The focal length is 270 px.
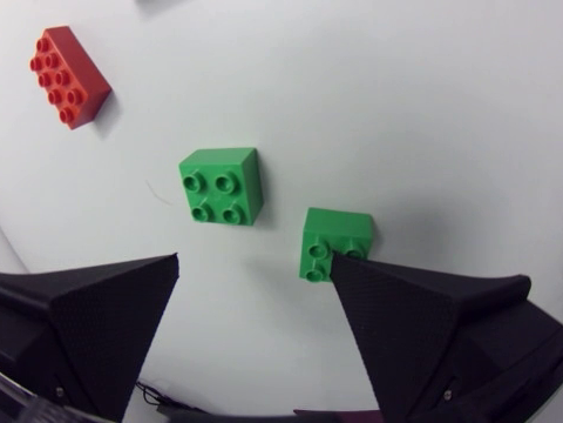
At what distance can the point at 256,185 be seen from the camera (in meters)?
0.123

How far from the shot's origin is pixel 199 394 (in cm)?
40.9

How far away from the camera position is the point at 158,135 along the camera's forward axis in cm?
12.7

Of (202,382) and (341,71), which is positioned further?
(202,382)

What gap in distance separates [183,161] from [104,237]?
5.57 inches

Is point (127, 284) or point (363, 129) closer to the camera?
point (127, 284)

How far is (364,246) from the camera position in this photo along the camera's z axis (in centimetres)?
11.1

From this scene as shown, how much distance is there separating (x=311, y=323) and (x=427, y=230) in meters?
0.108

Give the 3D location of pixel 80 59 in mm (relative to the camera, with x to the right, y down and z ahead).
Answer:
(-109, -83, 97)

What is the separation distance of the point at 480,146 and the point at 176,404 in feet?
2.807

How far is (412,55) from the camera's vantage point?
0.083 m

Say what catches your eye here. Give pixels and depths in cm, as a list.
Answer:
- bench [419, 118]: 9.6 cm
- loose green brick [222, 186]: 11.1 cm

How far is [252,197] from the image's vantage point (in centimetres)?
11.9

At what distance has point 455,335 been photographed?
44mm

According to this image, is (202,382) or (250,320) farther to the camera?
(202,382)

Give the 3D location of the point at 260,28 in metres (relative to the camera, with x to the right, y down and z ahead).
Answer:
(-0.007, -0.073, 0.090)

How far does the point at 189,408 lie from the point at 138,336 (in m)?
0.725

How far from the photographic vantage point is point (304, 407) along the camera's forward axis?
315 millimetres
